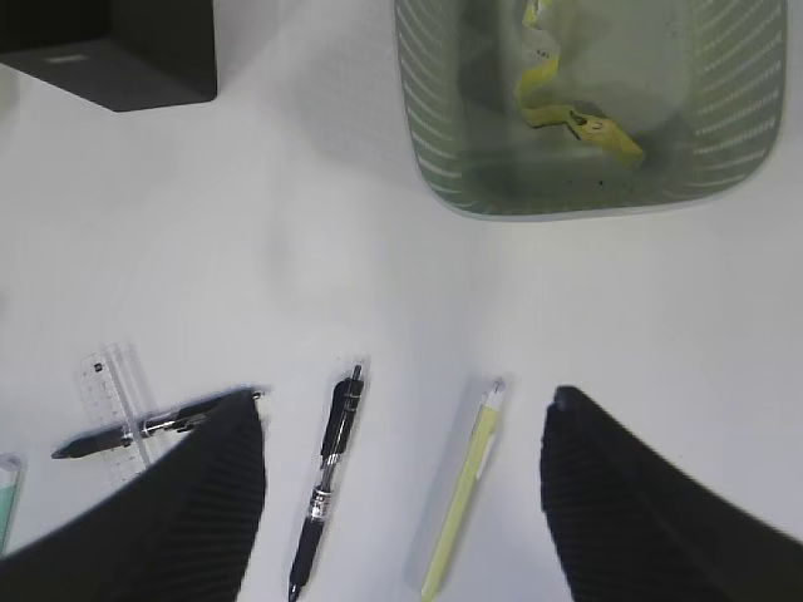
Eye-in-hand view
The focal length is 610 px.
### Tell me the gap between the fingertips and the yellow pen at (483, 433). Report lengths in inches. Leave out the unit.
9.0

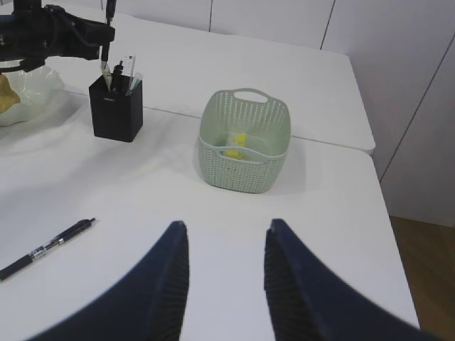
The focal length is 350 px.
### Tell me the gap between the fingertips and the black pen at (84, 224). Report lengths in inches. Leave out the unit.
17.0

